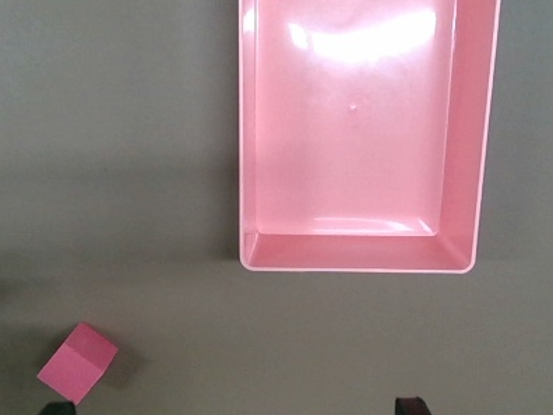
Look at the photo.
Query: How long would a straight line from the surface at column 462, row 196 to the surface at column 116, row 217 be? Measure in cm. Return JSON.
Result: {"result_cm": 40.2}
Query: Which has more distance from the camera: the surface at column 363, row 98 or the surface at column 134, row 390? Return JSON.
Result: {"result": "surface at column 134, row 390"}
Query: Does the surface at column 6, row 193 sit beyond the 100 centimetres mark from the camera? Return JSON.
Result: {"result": false}
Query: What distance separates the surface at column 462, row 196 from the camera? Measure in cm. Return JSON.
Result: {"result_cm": 57.6}
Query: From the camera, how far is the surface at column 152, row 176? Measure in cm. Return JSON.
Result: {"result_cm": 64.3}
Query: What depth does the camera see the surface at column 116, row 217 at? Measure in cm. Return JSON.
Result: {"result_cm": 65.6}
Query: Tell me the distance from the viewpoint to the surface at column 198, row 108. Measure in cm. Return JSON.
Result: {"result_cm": 62.2}
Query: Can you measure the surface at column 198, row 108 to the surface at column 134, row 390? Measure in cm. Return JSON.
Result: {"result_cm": 38.2}
